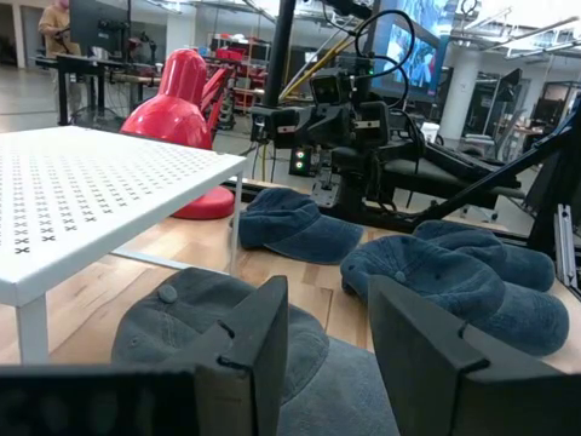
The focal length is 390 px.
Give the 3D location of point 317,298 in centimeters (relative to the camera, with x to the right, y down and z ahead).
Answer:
(3.2, 9.5, 46.3)

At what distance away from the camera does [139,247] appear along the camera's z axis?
0.543m

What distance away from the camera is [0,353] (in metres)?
0.325

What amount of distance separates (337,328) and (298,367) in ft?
0.466

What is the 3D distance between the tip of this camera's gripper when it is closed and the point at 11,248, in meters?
0.158

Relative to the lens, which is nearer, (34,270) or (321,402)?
(34,270)

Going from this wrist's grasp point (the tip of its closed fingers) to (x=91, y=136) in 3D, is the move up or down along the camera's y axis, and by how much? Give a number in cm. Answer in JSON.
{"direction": "up", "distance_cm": 11.0}

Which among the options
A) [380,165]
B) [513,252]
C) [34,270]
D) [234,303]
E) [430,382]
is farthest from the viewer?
[380,165]

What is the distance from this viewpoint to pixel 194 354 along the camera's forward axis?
6.3cm

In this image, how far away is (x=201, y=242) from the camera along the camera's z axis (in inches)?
22.82

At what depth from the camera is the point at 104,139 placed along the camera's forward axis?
1.372 ft

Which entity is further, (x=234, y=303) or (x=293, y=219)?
(x=293, y=219)

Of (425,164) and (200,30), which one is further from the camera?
(200,30)

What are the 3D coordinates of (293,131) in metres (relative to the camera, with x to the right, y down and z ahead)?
(0.005, -0.137, 0.625)

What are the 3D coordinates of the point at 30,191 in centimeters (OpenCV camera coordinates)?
(-16.8, -1.7, 25.4)

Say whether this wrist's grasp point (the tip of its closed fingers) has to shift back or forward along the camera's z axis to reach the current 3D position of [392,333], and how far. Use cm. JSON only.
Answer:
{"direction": "back", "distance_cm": 2.4}

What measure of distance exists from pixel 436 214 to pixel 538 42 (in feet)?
11.966

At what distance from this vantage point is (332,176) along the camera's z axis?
0.795 m

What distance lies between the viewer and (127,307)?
0.407 metres

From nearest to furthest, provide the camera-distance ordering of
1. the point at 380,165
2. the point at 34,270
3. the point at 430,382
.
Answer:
the point at 430,382 < the point at 34,270 < the point at 380,165

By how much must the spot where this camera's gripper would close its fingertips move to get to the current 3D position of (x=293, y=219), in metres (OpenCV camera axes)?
(-0.006, -0.017, 0.476)

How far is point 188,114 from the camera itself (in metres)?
0.533

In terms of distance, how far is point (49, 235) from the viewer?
0.656 feet

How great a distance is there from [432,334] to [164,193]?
250mm

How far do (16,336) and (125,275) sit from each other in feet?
0.436

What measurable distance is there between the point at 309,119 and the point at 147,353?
41.6 cm

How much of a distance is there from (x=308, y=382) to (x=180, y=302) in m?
0.126
